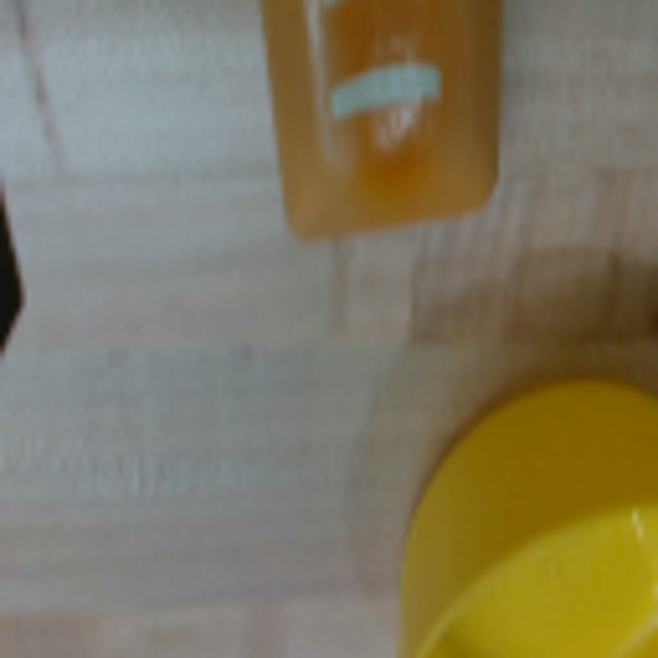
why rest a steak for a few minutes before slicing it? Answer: Resting helps it hold on to its juices so less runs out when you cut it.
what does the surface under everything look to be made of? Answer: Light-coloured wood
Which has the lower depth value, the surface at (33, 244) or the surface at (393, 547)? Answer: the surface at (33, 244)
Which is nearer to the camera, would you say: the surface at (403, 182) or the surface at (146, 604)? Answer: the surface at (403, 182)
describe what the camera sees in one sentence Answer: A blurry close-up of a pale wooden surface with a yellow rounded container at the lower right, an amber-orange object at the top and a bit of something dark at the left edge.
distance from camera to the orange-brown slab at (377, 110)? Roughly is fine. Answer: 11 centimetres
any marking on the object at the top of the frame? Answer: Yes, it has a short, pale, slightly curved stripe across it.
